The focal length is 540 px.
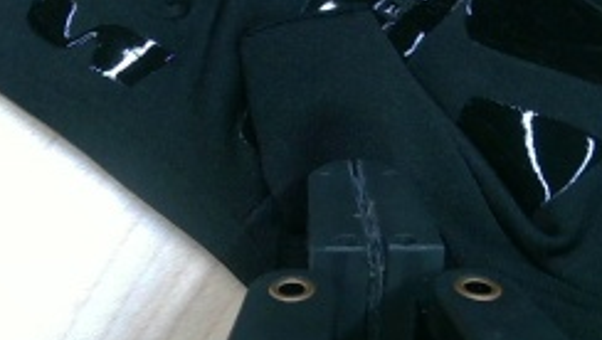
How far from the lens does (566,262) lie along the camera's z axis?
106mm

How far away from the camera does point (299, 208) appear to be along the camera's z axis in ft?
0.36

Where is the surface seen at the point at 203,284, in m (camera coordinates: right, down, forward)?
(-0.020, 0.024, 0.109)

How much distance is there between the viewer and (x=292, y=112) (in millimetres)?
122

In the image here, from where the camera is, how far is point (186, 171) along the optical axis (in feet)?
0.35

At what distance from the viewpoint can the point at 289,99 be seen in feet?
0.41

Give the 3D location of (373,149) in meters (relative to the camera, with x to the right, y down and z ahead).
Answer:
(0.016, -0.004, 0.118)

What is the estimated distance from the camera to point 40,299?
0.362ft

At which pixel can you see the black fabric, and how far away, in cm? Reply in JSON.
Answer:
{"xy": [354, 104], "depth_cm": 12.3}

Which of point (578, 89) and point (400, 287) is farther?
point (578, 89)

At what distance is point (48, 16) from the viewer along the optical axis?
117 millimetres

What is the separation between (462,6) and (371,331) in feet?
0.33

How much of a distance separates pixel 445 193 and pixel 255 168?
0.134 feet

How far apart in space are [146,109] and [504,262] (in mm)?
80

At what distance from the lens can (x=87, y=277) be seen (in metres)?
0.11

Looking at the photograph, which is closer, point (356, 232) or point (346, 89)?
point (356, 232)

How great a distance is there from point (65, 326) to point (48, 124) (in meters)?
0.04
